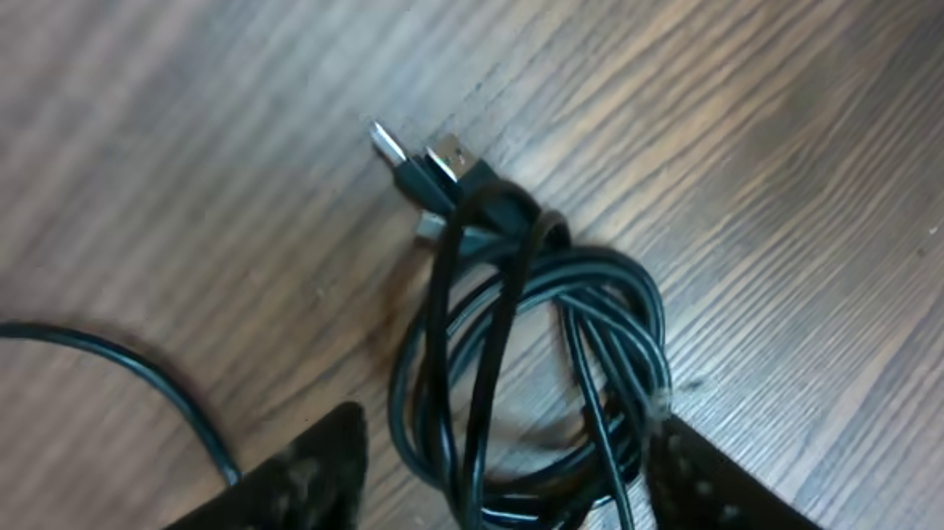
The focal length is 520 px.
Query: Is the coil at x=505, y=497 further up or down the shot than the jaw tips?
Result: In the shot, the coil at x=505, y=497 appears further down.
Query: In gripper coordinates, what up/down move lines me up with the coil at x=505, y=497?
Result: Shift 0.087 meters down.
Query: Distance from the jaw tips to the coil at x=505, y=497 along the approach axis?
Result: Something like 0.055 meters.
